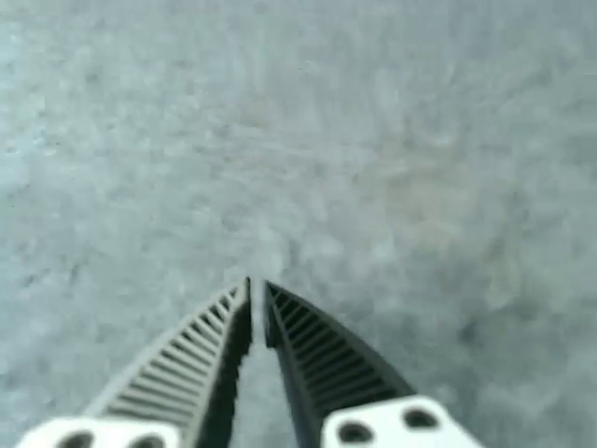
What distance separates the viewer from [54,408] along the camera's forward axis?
161 mm

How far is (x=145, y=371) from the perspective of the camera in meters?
0.088

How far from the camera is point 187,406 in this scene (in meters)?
0.080

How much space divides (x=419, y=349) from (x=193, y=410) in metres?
0.102

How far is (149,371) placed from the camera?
88 millimetres

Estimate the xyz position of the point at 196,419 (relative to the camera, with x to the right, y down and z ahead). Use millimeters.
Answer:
(-19, 35, 78)

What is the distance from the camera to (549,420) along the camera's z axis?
0.145m

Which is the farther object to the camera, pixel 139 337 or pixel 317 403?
pixel 139 337

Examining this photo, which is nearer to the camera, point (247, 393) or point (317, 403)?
point (317, 403)

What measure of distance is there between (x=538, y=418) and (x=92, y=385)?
164 mm

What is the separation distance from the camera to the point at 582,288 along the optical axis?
0.163 m

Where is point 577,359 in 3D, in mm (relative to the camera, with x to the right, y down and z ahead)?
(101, 48, 153)

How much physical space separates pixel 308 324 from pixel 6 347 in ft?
0.461

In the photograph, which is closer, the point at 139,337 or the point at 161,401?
the point at 161,401

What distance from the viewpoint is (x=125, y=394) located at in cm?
8.3

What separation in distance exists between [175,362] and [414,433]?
0.052 meters

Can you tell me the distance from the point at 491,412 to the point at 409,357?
0.105 feet

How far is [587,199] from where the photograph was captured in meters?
0.179

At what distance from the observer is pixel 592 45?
21.8 centimetres

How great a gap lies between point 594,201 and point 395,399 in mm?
152

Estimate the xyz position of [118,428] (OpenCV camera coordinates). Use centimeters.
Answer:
(-3.0, 3.4, 7.1)
